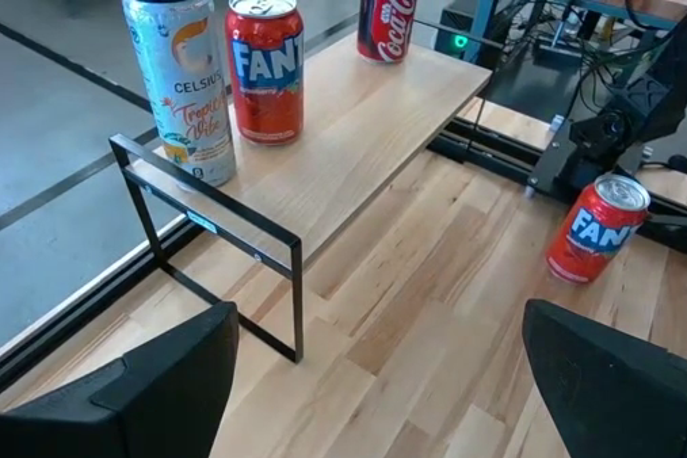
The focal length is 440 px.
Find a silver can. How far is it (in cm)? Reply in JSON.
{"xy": [171, 29], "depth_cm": 27.6}
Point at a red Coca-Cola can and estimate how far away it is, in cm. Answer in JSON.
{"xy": [388, 34], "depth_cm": 51.2}
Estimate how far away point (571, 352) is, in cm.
8.6
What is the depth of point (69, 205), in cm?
180.1
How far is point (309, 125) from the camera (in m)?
0.45
